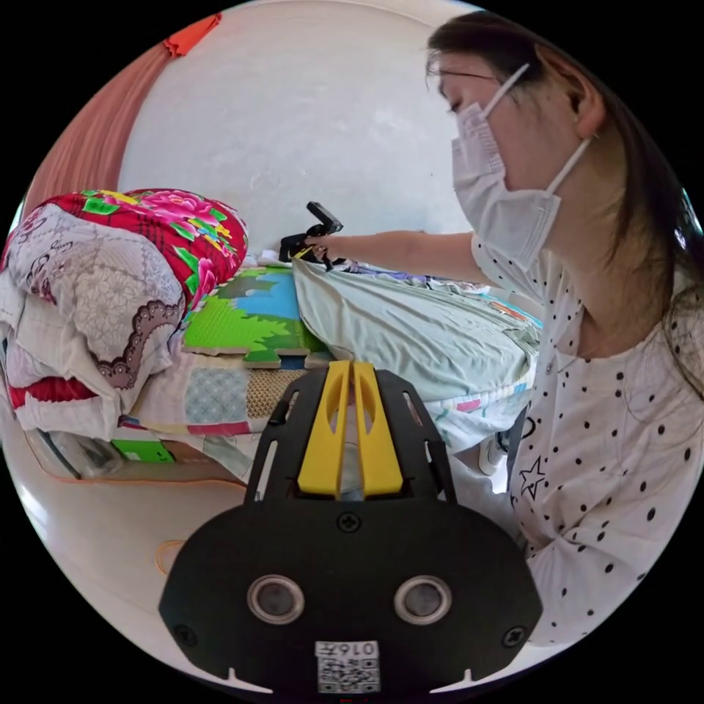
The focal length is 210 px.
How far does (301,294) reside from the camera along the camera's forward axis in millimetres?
546

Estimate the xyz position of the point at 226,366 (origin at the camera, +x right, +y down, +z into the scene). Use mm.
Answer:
(-201, 10, 285)

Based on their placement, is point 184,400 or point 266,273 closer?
point 184,400

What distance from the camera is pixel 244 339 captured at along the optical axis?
328mm

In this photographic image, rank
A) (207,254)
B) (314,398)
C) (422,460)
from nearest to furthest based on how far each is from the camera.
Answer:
(422,460), (314,398), (207,254)

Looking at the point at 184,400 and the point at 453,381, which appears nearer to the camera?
the point at 184,400

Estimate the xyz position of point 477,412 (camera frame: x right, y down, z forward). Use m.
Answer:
(0.308, 0.134, 0.463)

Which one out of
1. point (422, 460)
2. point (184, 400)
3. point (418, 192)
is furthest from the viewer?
point (418, 192)

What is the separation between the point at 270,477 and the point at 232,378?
0.26 m

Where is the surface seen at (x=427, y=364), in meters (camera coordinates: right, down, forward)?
(0.142, 0.009, 0.399)

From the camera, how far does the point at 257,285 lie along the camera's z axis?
1.896 ft

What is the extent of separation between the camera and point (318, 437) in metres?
0.08

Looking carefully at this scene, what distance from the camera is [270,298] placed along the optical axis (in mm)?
503

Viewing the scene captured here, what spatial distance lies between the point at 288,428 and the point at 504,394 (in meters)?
0.61

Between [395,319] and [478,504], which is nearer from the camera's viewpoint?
[478,504]

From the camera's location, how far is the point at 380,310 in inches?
22.09

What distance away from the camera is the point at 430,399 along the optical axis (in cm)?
37.7

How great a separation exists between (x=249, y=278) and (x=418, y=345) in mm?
616

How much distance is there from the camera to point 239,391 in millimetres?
262

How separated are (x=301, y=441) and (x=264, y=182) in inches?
58.87

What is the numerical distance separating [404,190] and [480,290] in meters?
0.93

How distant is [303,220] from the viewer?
1151 mm

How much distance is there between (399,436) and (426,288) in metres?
1.09
